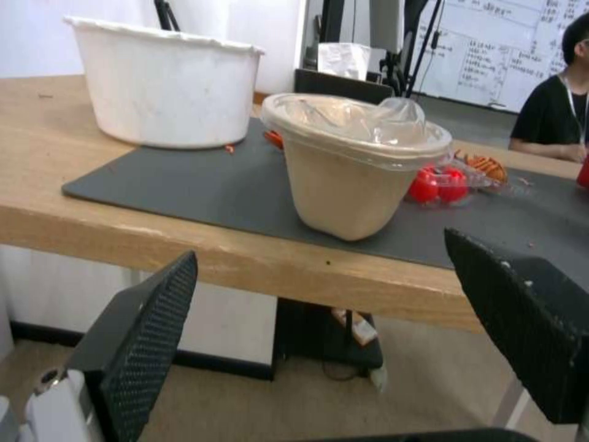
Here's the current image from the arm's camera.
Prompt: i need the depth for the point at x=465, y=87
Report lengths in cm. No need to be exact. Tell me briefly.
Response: In camera coordinates, the point at x=465, y=87 has a depth of 246 cm.

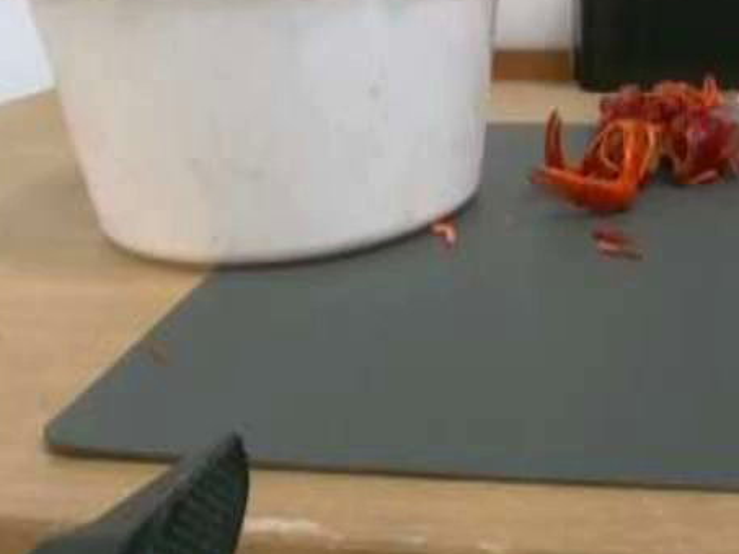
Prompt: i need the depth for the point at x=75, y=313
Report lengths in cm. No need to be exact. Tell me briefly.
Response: In camera coordinates, the point at x=75, y=313 has a depth of 32 cm.

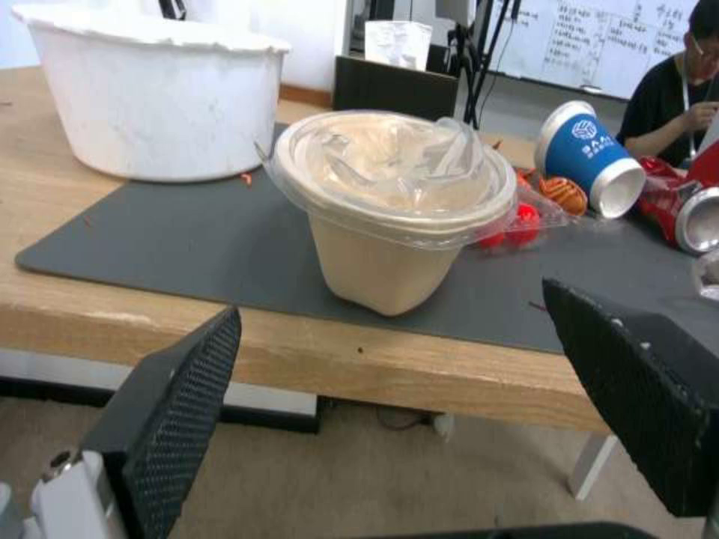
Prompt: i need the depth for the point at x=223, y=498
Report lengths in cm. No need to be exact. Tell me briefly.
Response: In camera coordinates, the point at x=223, y=498 has a depth of 92 cm.

